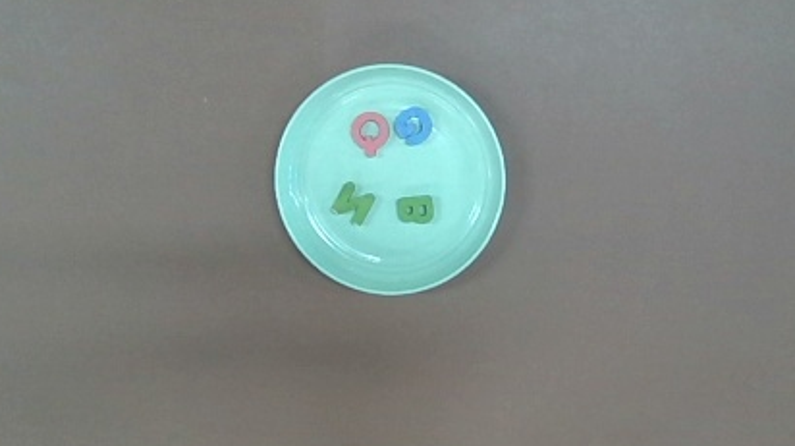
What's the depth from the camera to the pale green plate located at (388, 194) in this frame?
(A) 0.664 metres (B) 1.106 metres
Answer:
A
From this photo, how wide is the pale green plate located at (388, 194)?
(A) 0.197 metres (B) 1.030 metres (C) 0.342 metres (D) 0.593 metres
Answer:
A
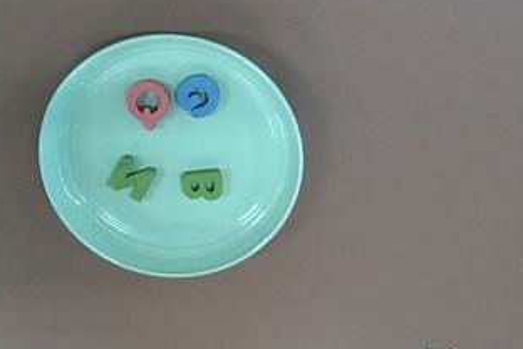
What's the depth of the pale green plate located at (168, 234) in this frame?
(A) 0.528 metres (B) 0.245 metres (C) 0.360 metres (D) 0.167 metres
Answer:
A
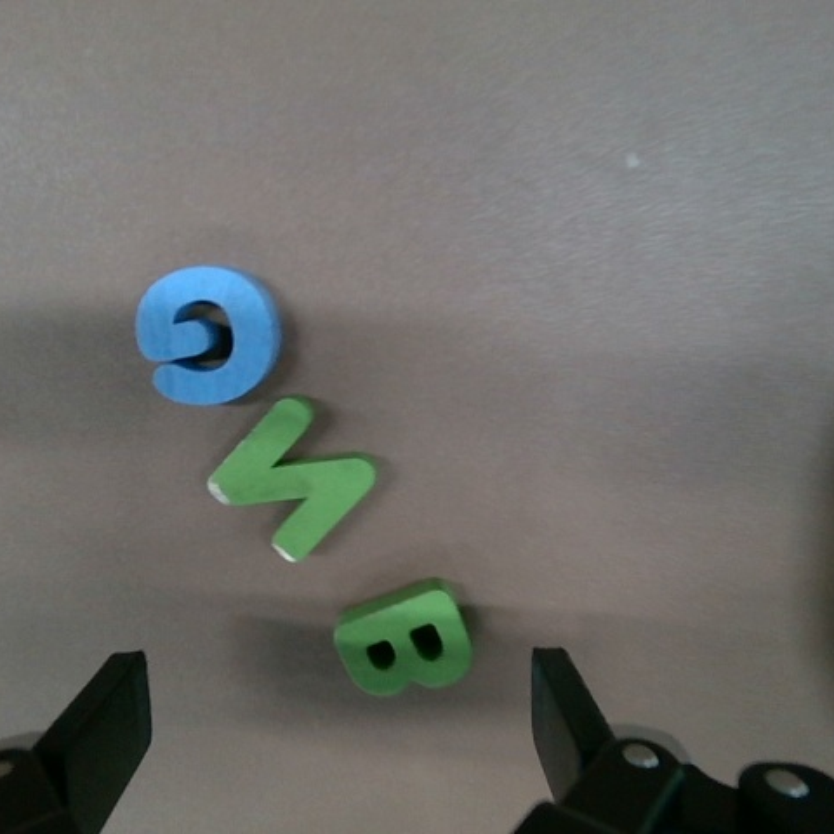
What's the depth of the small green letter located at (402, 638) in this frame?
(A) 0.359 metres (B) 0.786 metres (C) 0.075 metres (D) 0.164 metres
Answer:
D
